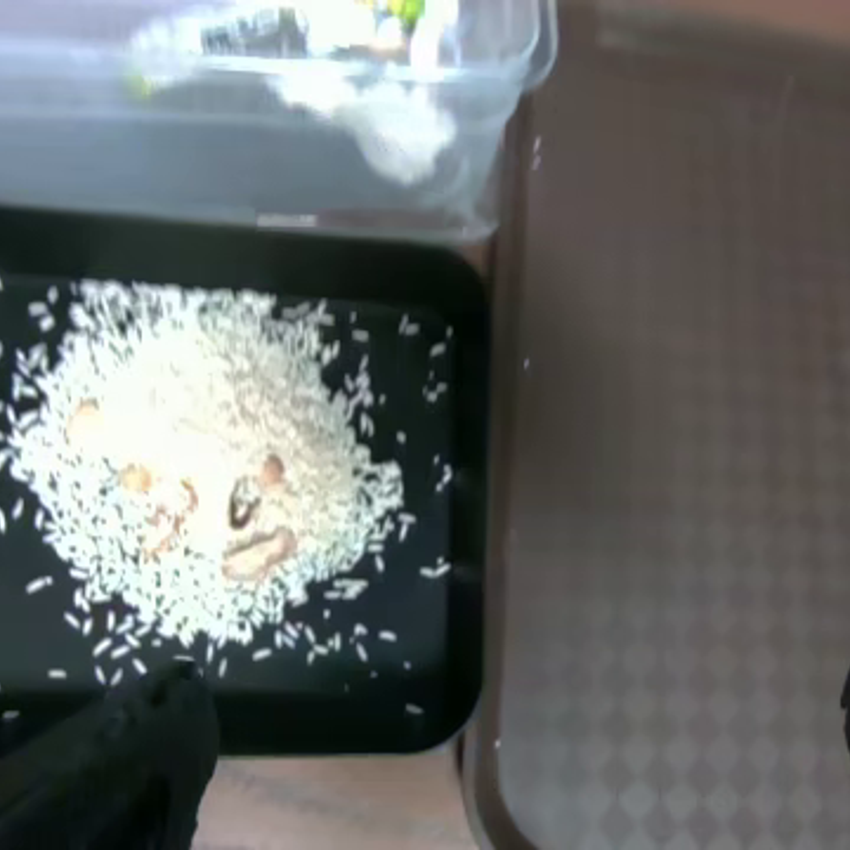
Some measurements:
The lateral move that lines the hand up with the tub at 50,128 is 17 cm left.
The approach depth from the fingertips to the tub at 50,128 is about 21 cm.
